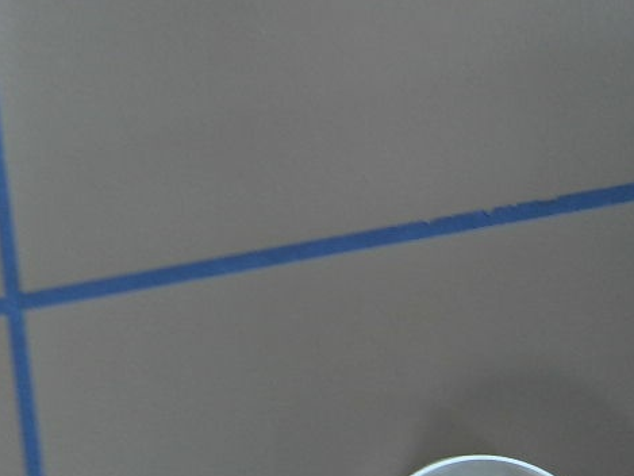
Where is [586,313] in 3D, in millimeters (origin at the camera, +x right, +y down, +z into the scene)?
(141, 39, 329)

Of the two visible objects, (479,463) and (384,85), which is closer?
(479,463)

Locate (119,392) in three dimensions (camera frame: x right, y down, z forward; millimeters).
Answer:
(-108, 84, 348)

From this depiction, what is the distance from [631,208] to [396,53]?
152 mm

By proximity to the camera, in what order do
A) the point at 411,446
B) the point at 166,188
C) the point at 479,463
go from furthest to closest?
the point at 166,188
the point at 411,446
the point at 479,463

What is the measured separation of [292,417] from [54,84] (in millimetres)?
233

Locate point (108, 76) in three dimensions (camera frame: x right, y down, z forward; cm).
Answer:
(-12.1, -9.4, 36.1)

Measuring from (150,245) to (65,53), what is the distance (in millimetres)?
125

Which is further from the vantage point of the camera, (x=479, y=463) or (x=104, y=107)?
(x=104, y=107)

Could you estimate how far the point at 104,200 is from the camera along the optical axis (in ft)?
1.169

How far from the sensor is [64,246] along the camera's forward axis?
0.357m

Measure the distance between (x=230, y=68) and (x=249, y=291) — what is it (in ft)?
0.417

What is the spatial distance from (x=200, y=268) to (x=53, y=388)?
105 mm

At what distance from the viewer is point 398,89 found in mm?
346

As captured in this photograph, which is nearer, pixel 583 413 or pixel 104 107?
pixel 583 413

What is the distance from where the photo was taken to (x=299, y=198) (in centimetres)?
34.7

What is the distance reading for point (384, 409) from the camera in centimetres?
33.5

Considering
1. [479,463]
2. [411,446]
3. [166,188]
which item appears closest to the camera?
[479,463]

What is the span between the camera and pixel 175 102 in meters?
0.357

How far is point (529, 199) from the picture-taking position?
33.6cm

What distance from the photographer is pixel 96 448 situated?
347mm

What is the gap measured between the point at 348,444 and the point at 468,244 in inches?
4.86

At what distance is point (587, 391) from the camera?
1.070ft
